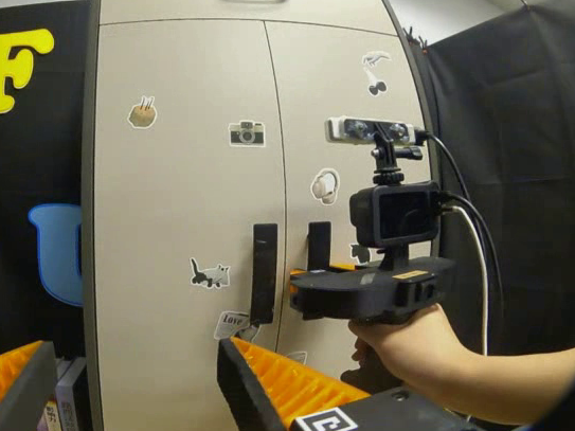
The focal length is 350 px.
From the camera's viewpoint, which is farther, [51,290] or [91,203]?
[51,290]

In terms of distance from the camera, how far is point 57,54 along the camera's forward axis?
0.639 meters

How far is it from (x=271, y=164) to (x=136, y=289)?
25.0 cm

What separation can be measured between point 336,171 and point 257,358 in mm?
362

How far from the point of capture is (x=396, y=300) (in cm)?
23.3

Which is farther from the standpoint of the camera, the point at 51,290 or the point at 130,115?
the point at 51,290

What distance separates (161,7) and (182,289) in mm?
461

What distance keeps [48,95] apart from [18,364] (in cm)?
83.6

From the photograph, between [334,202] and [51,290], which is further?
[51,290]

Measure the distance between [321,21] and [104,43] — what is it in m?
0.347

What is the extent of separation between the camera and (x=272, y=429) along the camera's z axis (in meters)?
0.085

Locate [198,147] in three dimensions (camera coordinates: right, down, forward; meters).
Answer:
(-0.109, -0.097, 0.406)

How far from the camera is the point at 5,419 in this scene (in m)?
0.060

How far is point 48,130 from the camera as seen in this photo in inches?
25.30

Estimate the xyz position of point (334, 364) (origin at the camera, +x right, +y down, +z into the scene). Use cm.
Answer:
(9.6, 25.5, 48.6)

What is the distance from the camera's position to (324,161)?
1.503 ft

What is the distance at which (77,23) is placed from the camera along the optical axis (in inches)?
25.90

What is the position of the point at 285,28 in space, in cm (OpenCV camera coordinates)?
(2.6, -31.5, 45.3)

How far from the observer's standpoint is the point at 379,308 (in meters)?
0.231

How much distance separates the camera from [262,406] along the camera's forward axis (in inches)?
3.91

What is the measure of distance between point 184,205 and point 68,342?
0.640 meters
